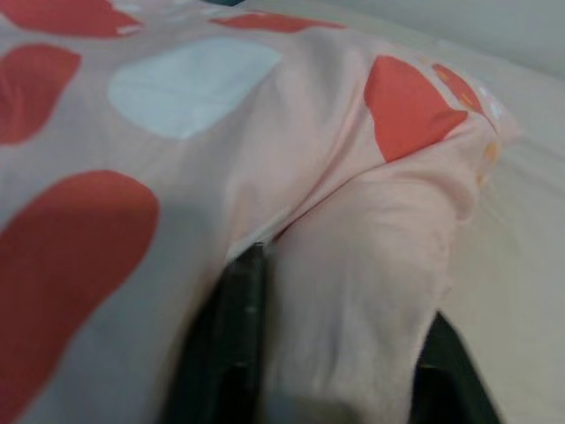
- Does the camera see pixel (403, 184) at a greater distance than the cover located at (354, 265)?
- Yes.
